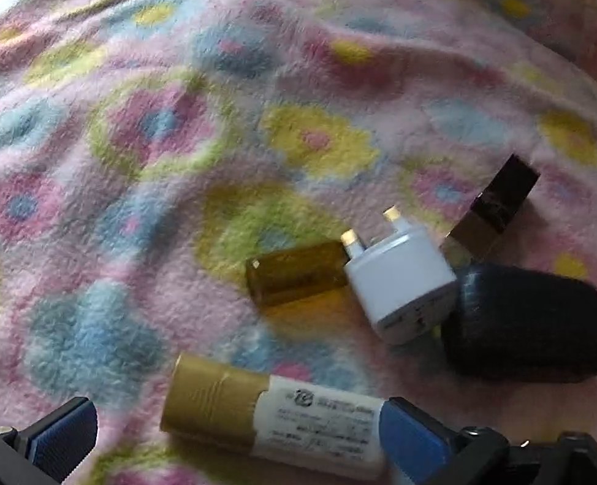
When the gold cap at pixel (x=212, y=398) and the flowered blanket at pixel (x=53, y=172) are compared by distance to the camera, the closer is the gold cap.
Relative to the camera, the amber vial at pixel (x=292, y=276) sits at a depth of 18.1 centimetres.
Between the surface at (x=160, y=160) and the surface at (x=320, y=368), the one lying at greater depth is the surface at (x=160, y=160).
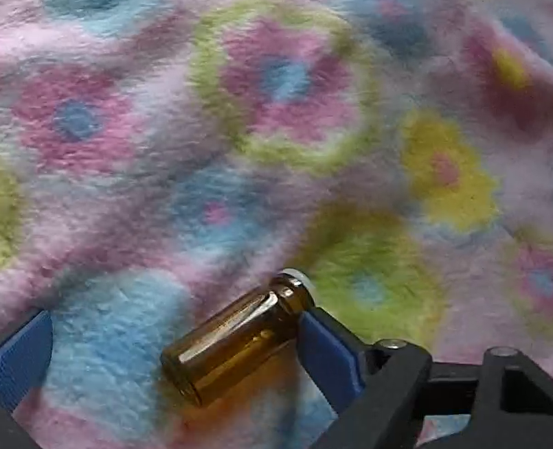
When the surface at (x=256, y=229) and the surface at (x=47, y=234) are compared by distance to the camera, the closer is the surface at (x=47, y=234).
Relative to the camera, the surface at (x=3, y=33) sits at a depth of 16.1 centimetres.
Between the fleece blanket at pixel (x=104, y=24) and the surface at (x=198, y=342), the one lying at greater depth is the fleece blanket at pixel (x=104, y=24).
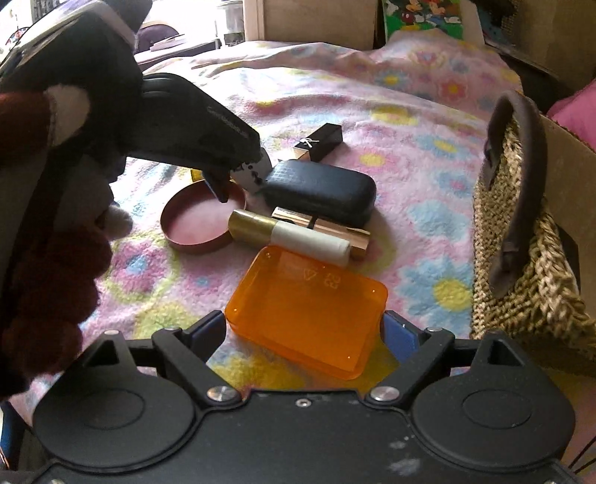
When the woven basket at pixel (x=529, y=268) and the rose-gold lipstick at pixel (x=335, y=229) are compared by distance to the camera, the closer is the woven basket.
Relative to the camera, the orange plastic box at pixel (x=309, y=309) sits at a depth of 13.7 centimetres.
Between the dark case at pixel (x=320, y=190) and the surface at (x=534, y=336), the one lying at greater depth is the dark case at pixel (x=320, y=190).
